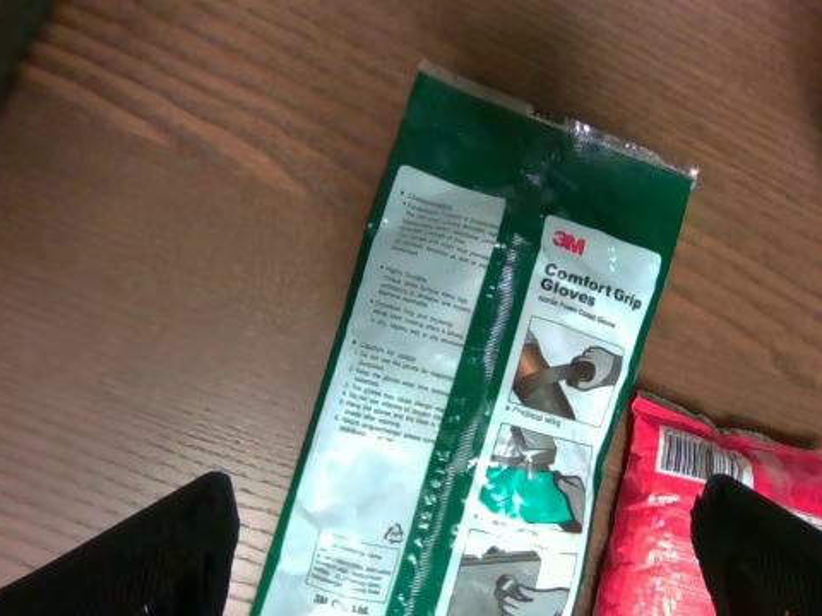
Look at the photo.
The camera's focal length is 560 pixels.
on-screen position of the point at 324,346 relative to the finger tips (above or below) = Above
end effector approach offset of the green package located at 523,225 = 16.8 cm
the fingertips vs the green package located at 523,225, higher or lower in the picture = Lower
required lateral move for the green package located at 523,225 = Right
